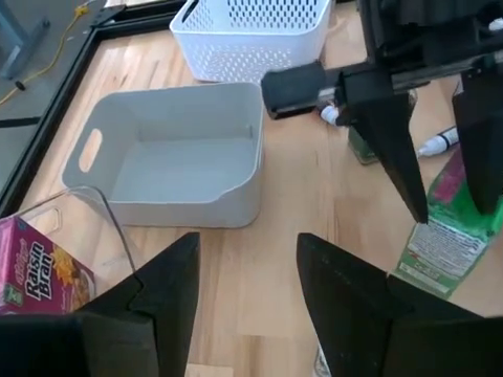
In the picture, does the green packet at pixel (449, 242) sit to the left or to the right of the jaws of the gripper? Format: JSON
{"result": "right"}

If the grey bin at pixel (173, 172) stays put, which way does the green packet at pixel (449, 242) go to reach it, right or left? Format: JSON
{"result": "left"}

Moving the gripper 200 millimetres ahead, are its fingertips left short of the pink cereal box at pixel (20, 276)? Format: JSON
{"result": false}

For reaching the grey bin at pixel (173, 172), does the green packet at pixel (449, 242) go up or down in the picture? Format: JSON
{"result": "up"}

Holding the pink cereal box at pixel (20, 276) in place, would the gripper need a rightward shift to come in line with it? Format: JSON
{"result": false}

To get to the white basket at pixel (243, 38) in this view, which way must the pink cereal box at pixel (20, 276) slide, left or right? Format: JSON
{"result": "right"}

